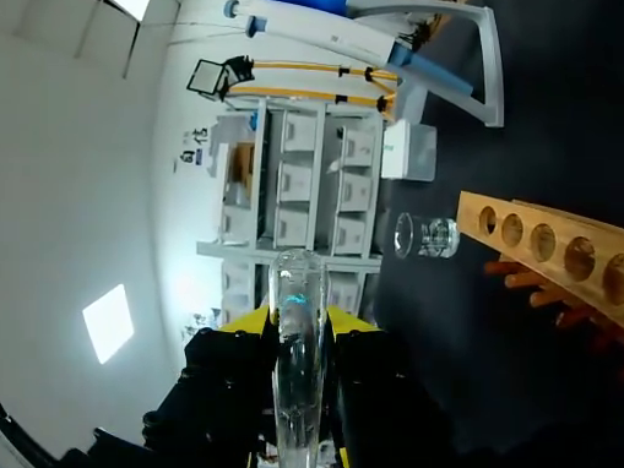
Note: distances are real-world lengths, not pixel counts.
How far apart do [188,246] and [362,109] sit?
2112 mm

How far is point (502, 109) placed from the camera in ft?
0.696

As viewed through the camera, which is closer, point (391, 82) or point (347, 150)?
point (347, 150)

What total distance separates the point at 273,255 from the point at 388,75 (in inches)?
62.69

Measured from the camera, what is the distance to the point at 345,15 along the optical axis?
15.5 centimetres

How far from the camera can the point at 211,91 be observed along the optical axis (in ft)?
4.577

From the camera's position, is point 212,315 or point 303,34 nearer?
point 303,34

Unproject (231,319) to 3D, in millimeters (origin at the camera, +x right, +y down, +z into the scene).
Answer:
(-671, 728, 2029)

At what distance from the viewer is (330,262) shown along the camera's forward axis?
1899 mm

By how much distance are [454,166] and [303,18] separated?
1.003 feet

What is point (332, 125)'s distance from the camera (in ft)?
6.722

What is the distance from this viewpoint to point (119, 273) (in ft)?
6.297

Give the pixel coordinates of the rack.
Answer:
(576, 259)

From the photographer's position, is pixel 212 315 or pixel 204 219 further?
pixel 212 315

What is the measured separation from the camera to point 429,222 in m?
0.333

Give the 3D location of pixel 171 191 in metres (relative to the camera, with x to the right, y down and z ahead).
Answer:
(-1.414, -0.407, 2.303)

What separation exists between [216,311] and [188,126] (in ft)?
6.407

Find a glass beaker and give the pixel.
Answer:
(429, 234)

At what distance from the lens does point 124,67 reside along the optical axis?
1429mm
